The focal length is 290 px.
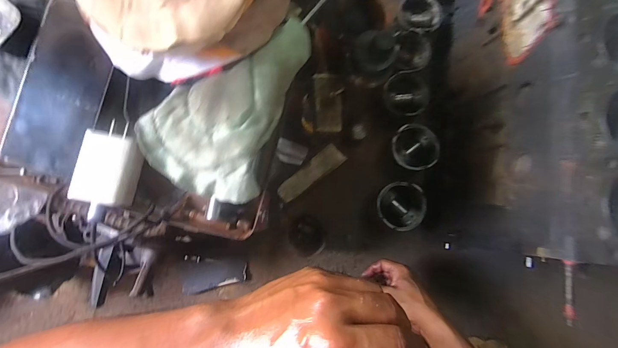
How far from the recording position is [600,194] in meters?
0.346

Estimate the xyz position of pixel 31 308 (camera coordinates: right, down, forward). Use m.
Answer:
(-0.564, 0.274, 0.598)

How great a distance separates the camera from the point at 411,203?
1.905ft

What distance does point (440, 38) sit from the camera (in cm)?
69.8

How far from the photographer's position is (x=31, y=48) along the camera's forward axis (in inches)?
10.91

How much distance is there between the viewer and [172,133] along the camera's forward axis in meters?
0.246

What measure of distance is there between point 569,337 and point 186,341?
0.774 meters

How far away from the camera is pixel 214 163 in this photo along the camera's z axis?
0.766ft

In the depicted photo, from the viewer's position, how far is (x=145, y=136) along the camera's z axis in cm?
24.7

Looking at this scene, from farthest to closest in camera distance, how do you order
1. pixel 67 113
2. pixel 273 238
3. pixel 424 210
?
pixel 273 238 > pixel 424 210 > pixel 67 113

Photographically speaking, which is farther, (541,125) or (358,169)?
(358,169)

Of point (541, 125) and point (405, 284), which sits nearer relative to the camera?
point (541, 125)

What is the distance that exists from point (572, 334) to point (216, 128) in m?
0.804

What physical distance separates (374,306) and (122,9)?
28.0 cm

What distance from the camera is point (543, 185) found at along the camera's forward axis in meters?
0.382

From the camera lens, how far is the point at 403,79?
2.126 ft

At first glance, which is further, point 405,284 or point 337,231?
point 337,231

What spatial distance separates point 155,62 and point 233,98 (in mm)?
87

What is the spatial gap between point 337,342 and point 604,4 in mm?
546

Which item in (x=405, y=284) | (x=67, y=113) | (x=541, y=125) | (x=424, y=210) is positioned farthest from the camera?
(x=424, y=210)

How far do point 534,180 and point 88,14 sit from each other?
528 millimetres

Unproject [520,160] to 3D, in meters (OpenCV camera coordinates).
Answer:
(0.307, -0.019, 0.427)

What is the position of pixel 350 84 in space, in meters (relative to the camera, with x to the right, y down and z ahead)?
(0.068, -0.147, 0.480)
